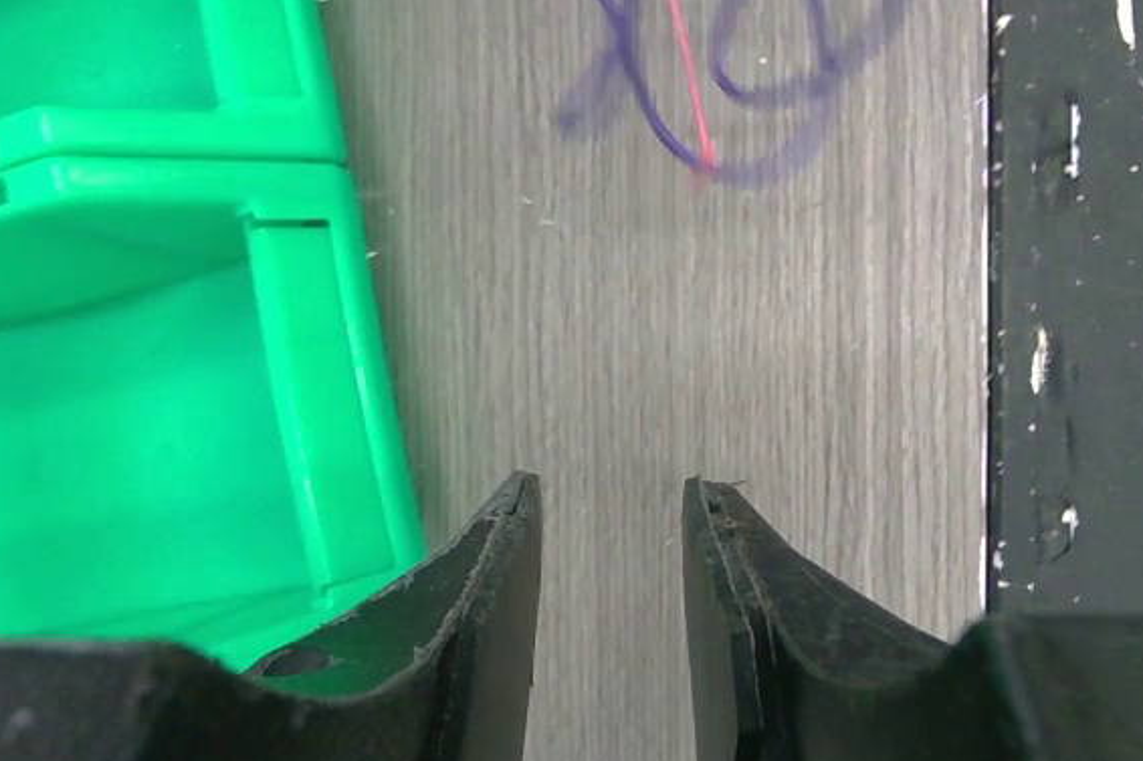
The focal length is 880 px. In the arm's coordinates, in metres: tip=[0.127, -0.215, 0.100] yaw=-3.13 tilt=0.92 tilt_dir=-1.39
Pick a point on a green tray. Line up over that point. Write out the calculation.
Green tray: at (95, 459)
Where the gripper would land: (698, 463)
Gap right in the image: about -0.192 m
Gap up in the image: about -0.001 m
Image right, in the arm's axes = (cos(yaw), sin(yaw)) = (cos(-3.13), sin(-3.13)) = (-1.000, -0.012)
Image up, in the arm's axes = (-sin(yaw), cos(yaw)) = (0.012, -1.000)
Move = gap right * image right + gap up * image up = -0.192 * (-1.000, -0.012) + (-0.001) * (0.012, -1.000) = (0.192, 0.003) m
Target = tip + move = (0.127, -0.215) + (0.192, 0.003) = (0.319, -0.212) m
Length of the move = sqrt(0.192^2 + 0.003^2) = 0.192 m
Lined up already (within 0.02 m)? 0.192 >= 0.02, so no
